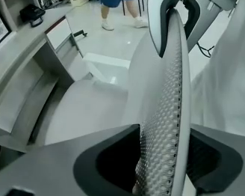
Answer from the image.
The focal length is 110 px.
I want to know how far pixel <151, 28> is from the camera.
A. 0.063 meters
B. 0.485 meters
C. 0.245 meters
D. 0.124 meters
D.
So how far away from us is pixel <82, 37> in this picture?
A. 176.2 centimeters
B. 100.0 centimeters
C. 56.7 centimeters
A.
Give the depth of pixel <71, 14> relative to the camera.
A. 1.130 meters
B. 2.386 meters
B.
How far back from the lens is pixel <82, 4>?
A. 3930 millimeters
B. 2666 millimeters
B.
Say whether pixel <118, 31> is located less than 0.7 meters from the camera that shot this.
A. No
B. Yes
A.
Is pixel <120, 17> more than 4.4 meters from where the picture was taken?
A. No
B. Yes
A.
